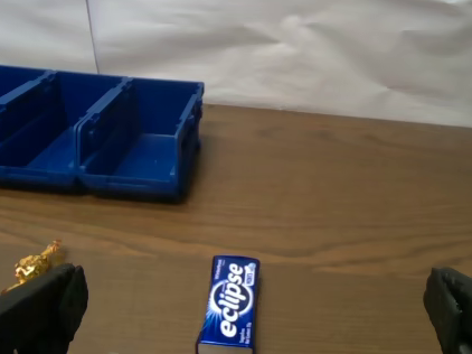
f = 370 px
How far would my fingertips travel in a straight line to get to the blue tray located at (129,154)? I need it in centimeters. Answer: 39.0
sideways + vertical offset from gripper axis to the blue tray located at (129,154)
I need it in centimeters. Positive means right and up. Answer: (-16.8, -13.9)
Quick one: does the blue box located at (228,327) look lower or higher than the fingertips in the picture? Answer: lower
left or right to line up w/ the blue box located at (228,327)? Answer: left
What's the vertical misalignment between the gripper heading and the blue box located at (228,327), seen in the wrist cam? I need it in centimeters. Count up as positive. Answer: -14.3
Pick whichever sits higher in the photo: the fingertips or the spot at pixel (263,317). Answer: the fingertips
